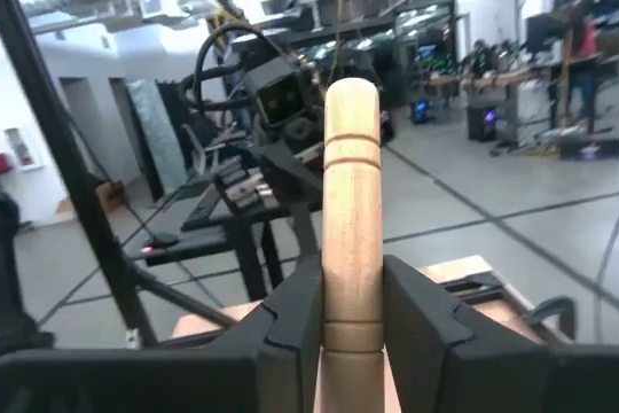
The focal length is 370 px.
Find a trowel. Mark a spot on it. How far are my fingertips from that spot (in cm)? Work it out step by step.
Where the fingertips would meet: at (351, 273), depth ≈ 10.9 cm
Trowel: at (352, 218), depth ≈ 9.7 cm
Forward = object depth - fingertip depth = 9.7 - 10.9 = -1.2 cm
Right of the fingertips ≈ -0.1 cm
Down from the fingertips ≈ -1.6 cm
Total distance = √(forward² + right² + down²) = √((-1.2)² + (-0.1)² + (-1.6)²) = 2.0 cm
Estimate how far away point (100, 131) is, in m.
5.587
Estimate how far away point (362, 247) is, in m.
0.096
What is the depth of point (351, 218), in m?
0.097
